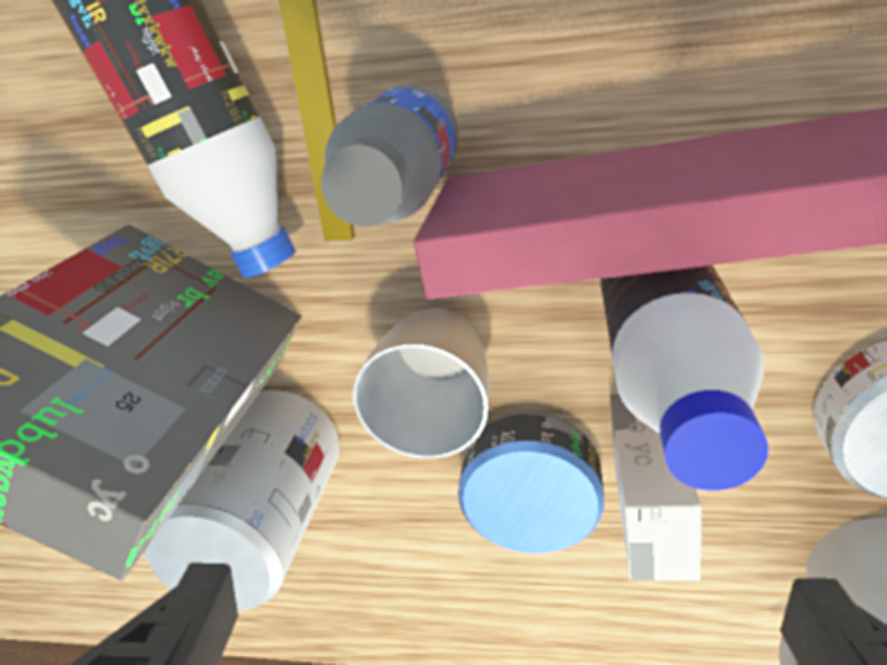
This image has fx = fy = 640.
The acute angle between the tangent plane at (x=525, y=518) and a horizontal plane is 0 degrees.
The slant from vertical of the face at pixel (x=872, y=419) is 90 degrees.
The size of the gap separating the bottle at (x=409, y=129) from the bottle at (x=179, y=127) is 39 millimetres.
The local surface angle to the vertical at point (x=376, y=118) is 28 degrees.
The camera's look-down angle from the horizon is 61 degrees.
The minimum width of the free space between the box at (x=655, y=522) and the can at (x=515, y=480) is 8 millimetres.
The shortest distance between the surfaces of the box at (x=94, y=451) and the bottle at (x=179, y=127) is 26 millimetres.
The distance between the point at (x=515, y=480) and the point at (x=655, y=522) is 93 millimetres.
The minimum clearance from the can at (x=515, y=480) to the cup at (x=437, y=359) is 27 millimetres.
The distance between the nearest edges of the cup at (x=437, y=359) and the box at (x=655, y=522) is 69 millimetres.
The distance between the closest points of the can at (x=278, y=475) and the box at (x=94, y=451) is 17 millimetres.
